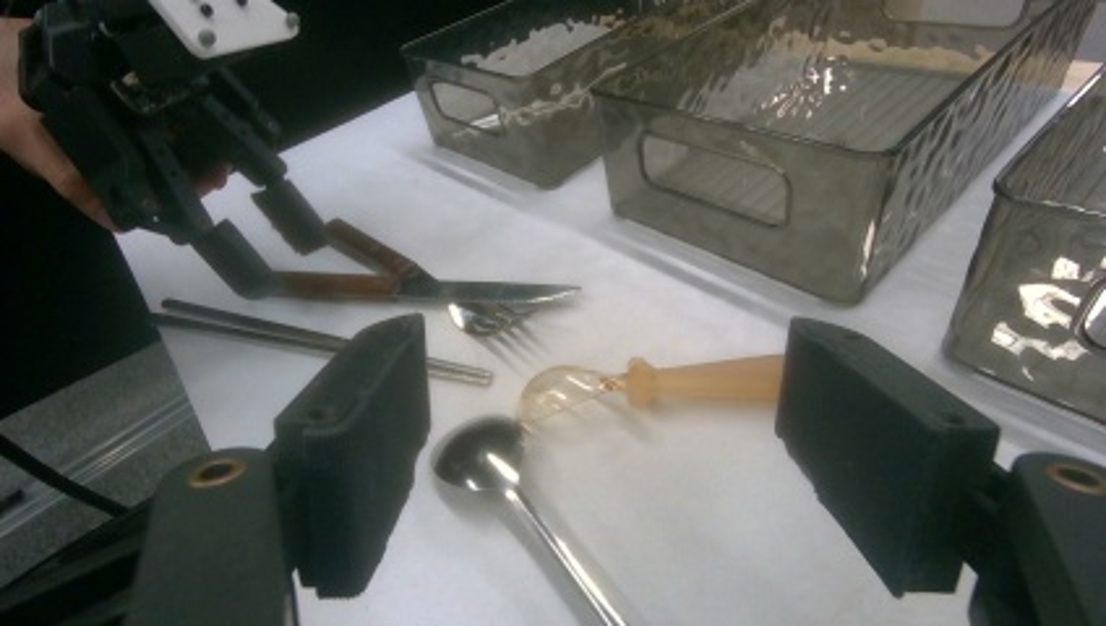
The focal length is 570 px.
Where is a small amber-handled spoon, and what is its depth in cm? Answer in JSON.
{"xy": [742, 379], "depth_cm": 22.1}
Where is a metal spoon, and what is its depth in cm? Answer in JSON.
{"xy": [478, 457], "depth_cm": 21.9}
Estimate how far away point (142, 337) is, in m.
1.342
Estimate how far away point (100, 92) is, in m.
0.225
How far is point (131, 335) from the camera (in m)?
1.326
